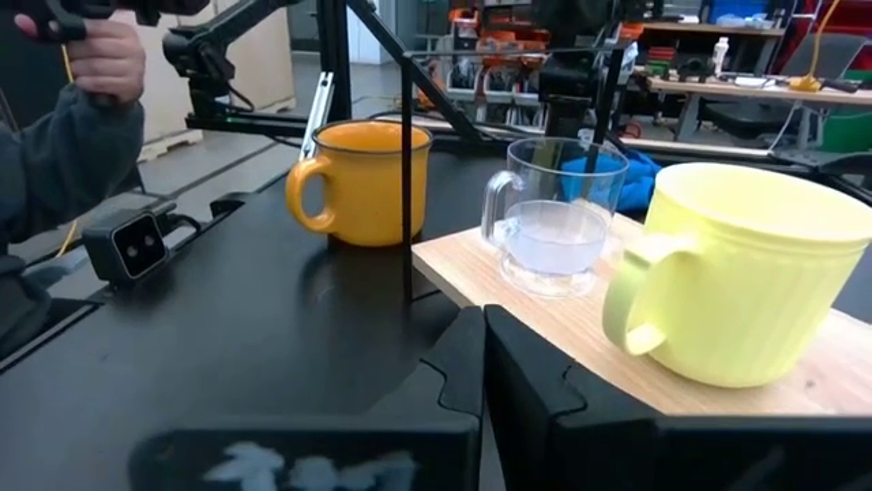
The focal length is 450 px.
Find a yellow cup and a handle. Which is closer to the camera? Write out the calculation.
Yellow cup: pixel (733, 272), depth ~ 17.5 cm
Handle: pixel (641, 338), depth ~ 19.8 cm
Depths: 17.5 < 19.8
Closer to the camera: yellow cup
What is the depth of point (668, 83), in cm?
188.1
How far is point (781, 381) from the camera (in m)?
0.220
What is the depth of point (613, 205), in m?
0.255
